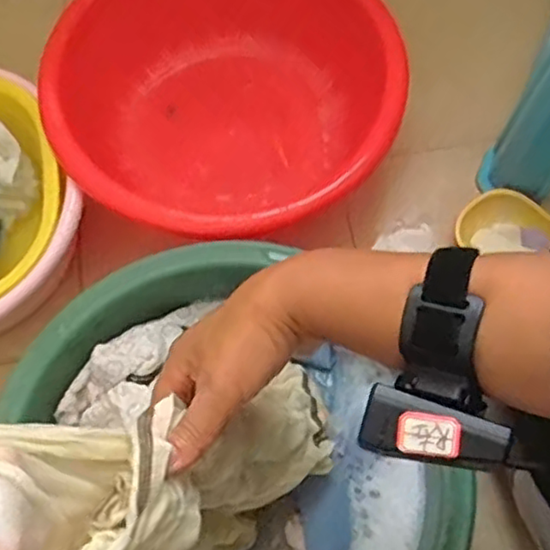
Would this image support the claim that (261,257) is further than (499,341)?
Yes

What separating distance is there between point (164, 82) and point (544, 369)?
656 millimetres

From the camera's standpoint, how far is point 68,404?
1.918 feet

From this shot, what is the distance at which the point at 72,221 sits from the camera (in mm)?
652

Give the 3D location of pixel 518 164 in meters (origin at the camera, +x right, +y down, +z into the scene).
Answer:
(0.278, -0.127, 0.762)

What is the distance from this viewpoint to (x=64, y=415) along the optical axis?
58.2cm

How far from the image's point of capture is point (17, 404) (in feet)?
1.762

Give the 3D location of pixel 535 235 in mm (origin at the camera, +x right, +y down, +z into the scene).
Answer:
(277, -42, 710)

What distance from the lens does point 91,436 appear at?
339 millimetres

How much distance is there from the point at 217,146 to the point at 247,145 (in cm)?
3.5

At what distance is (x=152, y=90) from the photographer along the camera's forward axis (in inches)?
32.19

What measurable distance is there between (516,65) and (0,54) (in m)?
0.678

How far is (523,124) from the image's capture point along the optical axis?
0.736 meters

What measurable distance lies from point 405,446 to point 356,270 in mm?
88

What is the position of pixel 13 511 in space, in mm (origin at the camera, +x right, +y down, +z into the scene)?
(-106, 96, 274)

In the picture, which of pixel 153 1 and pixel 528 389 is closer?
pixel 528 389

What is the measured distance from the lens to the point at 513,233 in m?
0.716

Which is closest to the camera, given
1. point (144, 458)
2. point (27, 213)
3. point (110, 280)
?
point (144, 458)

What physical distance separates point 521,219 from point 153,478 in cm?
53.0

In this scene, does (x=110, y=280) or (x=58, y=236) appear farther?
(x=58, y=236)

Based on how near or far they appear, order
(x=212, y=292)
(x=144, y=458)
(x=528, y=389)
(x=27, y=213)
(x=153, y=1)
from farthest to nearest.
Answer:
(x=153, y=1) > (x=27, y=213) > (x=212, y=292) > (x=144, y=458) > (x=528, y=389)

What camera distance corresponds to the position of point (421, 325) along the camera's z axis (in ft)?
1.012

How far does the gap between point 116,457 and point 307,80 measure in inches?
22.97
